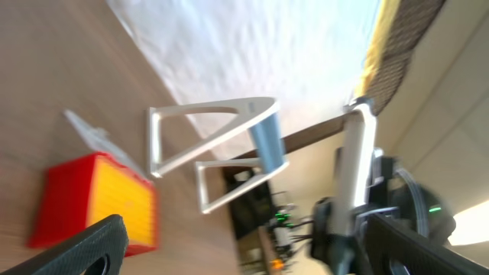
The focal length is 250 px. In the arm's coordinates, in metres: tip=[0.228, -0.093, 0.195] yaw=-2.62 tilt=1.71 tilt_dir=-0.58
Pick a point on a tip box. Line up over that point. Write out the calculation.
Tip box: pixel (100, 200)
Where the gripper would land: left of the image
Gap right in the image: about -0.019 m, ignoring height (the point only appears right of the landing spot because of the viewpoint)
Gap up in the image: about 0.133 m
Image right, in the arm's axes = (cos(yaw), sin(yaw)) = (cos(-2.62), sin(-2.62)) = (-0.867, -0.498)
Image up, in the arm's axes = (-sin(yaw), cos(yaw)) = (0.498, -0.867)
Move = gap right * image right + gap up * image up = -0.019 * (-0.867, -0.498) + 0.133 * (0.498, -0.867) = (0.083, -0.106) m
Target = tip + move = (0.228, -0.093) + (0.083, -0.106) = (0.311, -0.199) m
Distance to move = sqrt(0.083^2 + (-0.106)^2) = 0.135 m
Lined up to begin with (within 0.02 m)? 0.135 >= 0.02, so no
